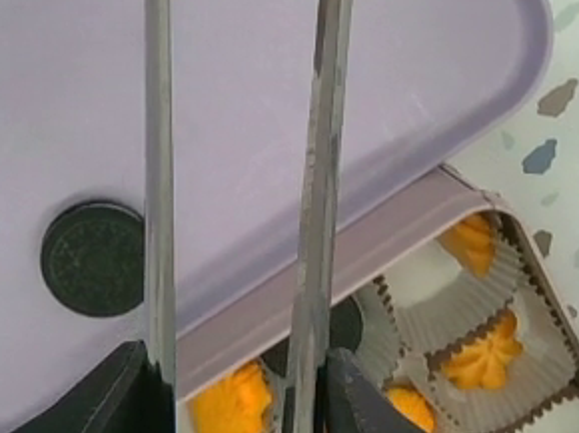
[INFO] viewer distance to the spot at 376,322: 0.323 m
[INFO] range the spot at 376,322 to the spot at 556,328: 0.078 m
[INFO] depth reading for the spot at 136,14: 0.287 m
